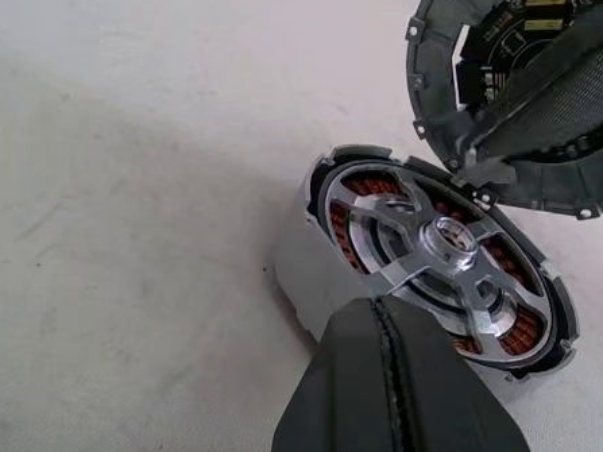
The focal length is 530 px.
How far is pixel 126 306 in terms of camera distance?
5.33 inches

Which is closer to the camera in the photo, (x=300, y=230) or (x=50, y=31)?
(x=300, y=230)

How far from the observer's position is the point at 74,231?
0.480 ft

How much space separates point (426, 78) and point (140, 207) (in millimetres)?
102

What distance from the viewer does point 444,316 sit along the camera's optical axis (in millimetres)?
144

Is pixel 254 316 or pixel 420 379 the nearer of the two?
pixel 420 379

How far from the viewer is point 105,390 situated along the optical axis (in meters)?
0.117

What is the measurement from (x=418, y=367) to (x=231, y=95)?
7.46 inches

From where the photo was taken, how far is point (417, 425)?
6.2 cm

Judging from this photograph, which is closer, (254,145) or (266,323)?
(266,323)

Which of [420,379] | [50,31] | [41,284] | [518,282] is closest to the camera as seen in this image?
[420,379]

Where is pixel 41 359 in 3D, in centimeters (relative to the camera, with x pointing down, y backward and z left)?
(3.0, -11.6, 5.7)

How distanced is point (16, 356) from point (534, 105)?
13.4 centimetres

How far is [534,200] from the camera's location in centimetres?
17.0

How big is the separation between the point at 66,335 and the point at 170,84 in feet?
0.427

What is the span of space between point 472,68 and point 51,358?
0.481 ft

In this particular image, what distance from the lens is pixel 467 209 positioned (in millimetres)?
185

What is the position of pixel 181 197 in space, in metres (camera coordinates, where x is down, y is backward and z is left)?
(-0.009, -0.175, 0.039)

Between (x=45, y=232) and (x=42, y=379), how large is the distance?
44 mm

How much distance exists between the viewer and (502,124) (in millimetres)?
140

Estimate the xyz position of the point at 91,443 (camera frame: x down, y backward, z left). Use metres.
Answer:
(0.045, -0.107, 0.043)

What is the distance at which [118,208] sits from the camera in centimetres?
16.0

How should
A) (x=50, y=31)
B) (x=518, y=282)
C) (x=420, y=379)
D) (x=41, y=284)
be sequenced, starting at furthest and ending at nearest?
(x=50, y=31), (x=518, y=282), (x=41, y=284), (x=420, y=379)
